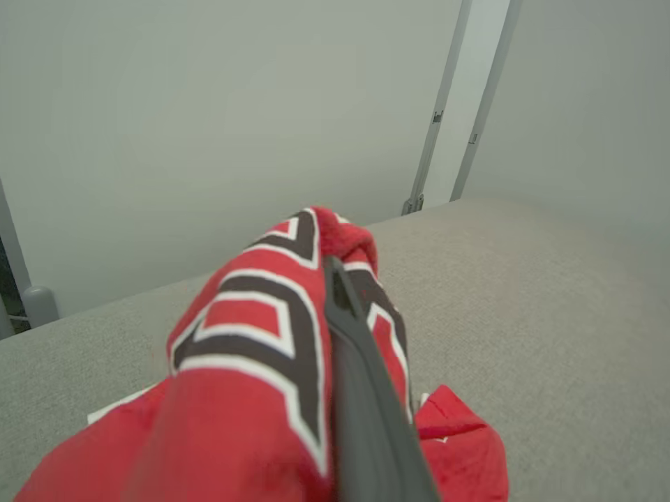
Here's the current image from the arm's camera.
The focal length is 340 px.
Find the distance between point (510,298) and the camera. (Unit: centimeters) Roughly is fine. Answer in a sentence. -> Point (510,298) has a depth from the camera of 40 cm.
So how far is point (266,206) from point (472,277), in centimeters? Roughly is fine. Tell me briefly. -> Straight-line distance, point (266,206) to point (472,277): 44 cm.
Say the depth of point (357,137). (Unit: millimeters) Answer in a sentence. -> In camera coordinates, point (357,137) has a depth of 823 mm.
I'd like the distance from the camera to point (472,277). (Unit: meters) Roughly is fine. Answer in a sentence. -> The depth of point (472,277) is 0.43 m.
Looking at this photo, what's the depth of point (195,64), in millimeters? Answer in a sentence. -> The camera sees point (195,64) at a depth of 486 mm.
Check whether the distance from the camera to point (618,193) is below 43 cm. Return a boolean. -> false
